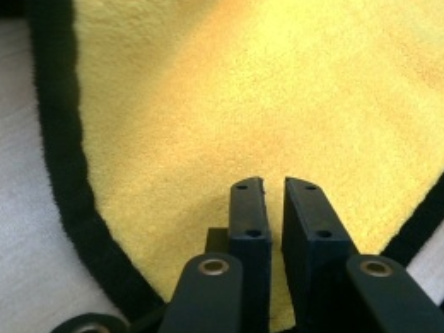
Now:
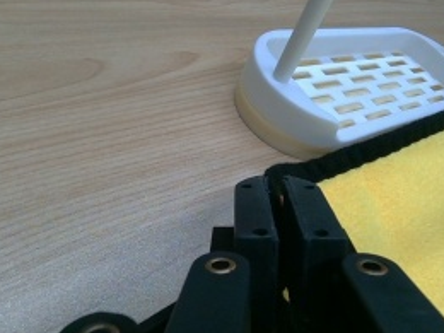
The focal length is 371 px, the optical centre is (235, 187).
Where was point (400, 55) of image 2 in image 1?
out of view
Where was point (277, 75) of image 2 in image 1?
out of view
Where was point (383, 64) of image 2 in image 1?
out of view
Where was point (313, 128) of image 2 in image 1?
out of view
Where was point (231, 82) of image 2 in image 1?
out of view
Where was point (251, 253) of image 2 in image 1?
on the gripper
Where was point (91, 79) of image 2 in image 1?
out of view
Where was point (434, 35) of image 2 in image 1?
out of view
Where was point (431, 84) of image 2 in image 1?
out of view
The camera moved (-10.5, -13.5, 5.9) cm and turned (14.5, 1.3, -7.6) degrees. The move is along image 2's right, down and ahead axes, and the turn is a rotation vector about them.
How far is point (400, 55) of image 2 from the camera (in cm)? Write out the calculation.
In image 1: out of view, so can't triangulate
Depth by eye ≈ 25.0 cm
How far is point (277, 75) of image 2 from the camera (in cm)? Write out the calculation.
In image 1: out of view, so can't triangulate
Depth by eye ≈ 15.3 cm
